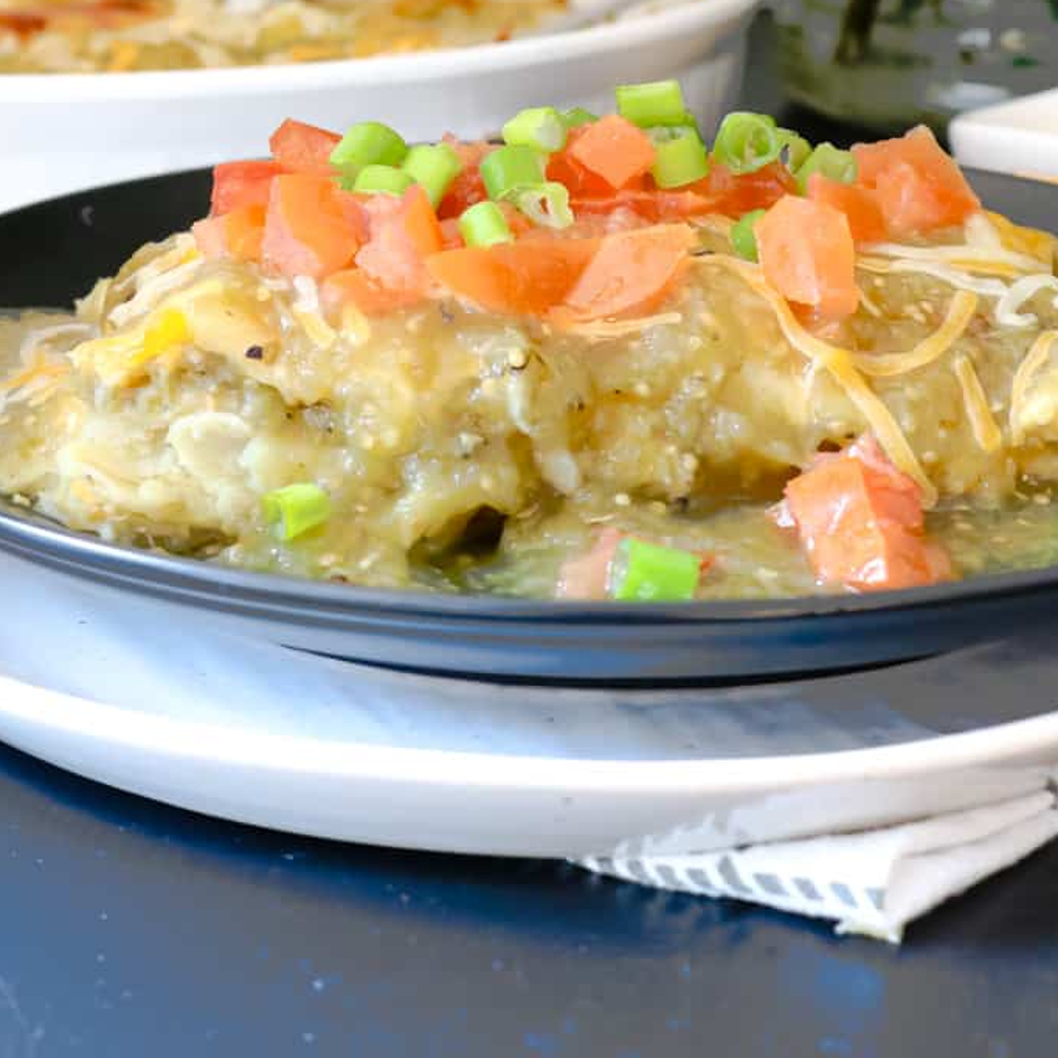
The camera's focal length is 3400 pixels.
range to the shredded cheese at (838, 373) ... 0.56 metres
